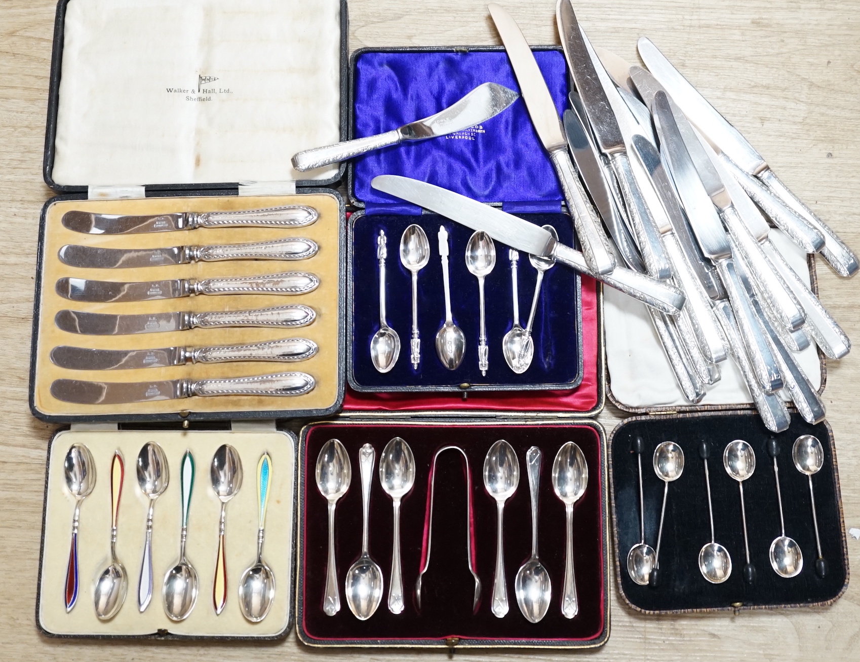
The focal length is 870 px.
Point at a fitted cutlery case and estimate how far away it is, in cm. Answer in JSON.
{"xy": [453, 535], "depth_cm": 53.3}
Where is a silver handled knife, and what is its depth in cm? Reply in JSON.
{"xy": [525, 236], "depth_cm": 53.8}
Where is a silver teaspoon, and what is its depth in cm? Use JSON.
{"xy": [501, 492], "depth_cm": 53.4}
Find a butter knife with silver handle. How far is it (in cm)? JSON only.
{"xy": [182, 356], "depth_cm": 53.8}
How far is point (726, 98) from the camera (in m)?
0.586
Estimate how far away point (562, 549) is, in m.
0.532
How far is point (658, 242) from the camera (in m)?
0.531
